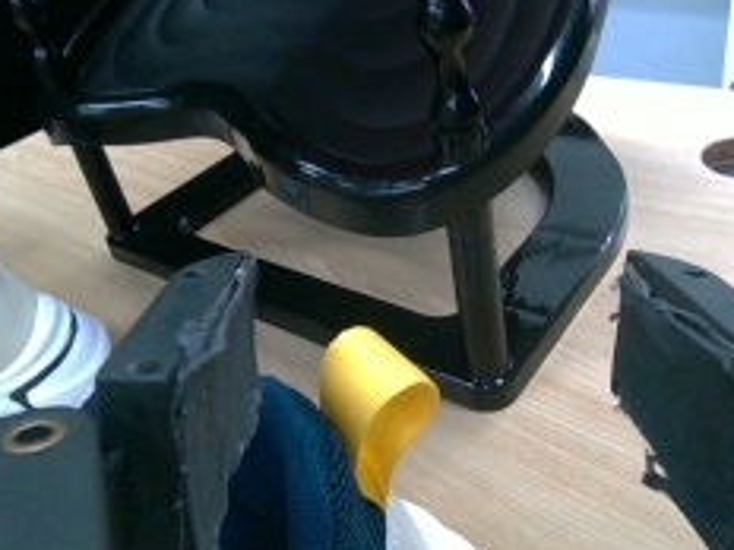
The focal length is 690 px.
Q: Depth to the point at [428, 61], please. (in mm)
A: Around 245 mm.
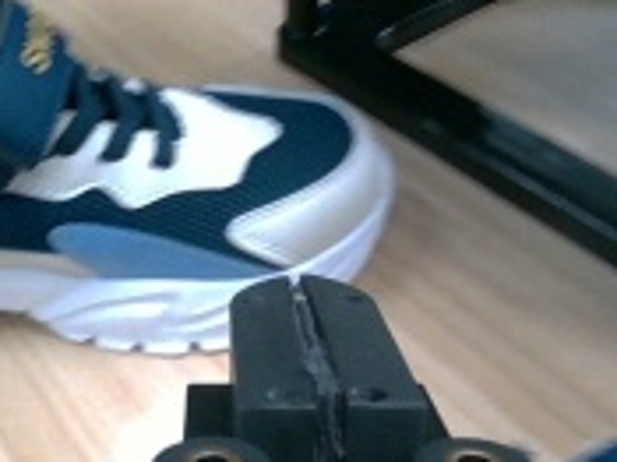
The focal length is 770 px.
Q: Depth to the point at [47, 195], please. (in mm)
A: Around 202 mm.
